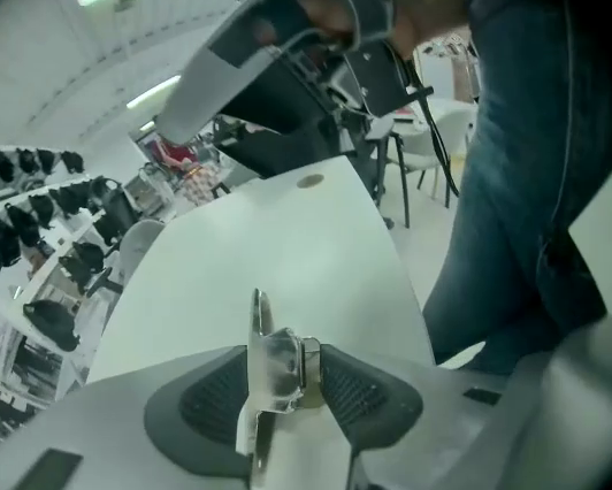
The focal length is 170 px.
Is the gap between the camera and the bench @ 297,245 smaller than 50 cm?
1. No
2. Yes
2.

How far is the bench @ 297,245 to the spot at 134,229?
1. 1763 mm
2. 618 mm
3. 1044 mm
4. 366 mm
3.

